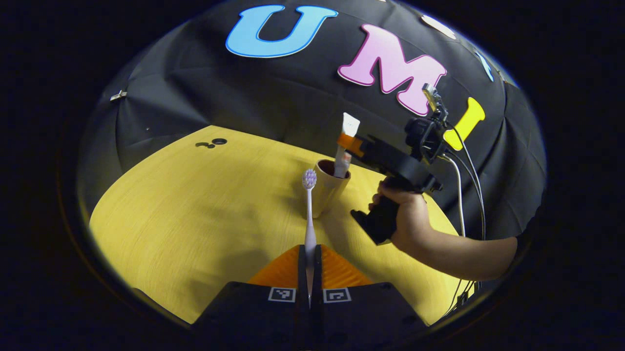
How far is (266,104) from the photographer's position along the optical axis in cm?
45.1

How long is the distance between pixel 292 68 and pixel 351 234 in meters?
0.520

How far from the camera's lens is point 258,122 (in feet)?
1.662

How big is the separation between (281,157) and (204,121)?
389 millimetres

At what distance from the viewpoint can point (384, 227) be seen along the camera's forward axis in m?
0.183

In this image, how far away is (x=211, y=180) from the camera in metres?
0.292

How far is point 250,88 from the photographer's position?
0.401 m

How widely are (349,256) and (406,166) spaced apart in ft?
0.659

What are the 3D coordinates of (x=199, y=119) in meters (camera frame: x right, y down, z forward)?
(-0.451, -0.272, 0.466)

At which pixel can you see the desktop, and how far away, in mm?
[195, 214], 207 mm

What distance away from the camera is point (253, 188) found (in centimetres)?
32.0

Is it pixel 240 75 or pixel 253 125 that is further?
pixel 253 125

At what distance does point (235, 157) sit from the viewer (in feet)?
1.316

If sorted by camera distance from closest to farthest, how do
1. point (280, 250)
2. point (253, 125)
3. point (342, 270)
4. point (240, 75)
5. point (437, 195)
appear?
point (342, 270) → point (280, 250) → point (240, 75) → point (253, 125) → point (437, 195)

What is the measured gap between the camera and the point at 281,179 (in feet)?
1.267

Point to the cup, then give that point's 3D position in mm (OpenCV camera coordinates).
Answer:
[328,192], at (31, 29, 289)

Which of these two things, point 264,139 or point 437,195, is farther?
point 437,195

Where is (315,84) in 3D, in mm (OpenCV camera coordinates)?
(12, -323, 390)

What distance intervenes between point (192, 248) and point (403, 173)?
29.6 centimetres
